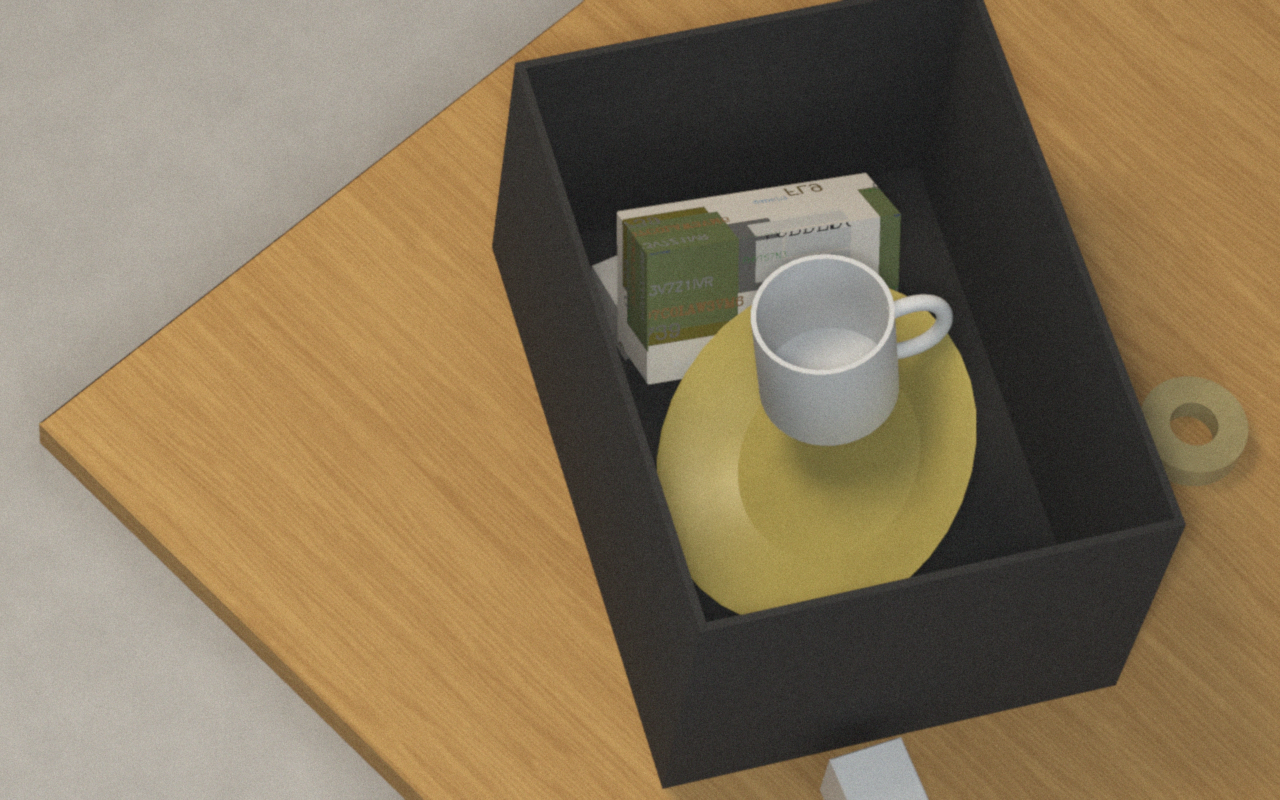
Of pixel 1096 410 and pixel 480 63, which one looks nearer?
pixel 1096 410

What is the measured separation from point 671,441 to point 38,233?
4.007ft

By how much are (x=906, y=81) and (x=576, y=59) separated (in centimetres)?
25.3

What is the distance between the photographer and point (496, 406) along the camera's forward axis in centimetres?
284.6

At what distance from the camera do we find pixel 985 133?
280.3cm

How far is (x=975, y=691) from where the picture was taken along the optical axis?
2.732 metres

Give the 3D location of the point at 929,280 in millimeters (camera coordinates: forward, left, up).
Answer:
(2920, -191, 79)

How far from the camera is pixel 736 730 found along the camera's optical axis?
8.783 ft

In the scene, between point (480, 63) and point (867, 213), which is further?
point (480, 63)

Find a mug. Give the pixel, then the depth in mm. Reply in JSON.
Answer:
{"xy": [833, 347], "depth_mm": 2727}

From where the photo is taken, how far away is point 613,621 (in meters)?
2.766

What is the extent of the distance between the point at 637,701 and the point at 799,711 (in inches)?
4.64

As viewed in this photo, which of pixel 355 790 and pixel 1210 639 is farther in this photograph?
pixel 355 790

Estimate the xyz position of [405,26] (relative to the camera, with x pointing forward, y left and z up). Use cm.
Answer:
(400.0, 21.2, 33.8)

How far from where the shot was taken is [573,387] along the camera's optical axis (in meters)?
2.740

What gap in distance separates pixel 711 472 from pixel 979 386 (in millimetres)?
216

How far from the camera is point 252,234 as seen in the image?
3.878m

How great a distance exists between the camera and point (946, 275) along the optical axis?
2923mm
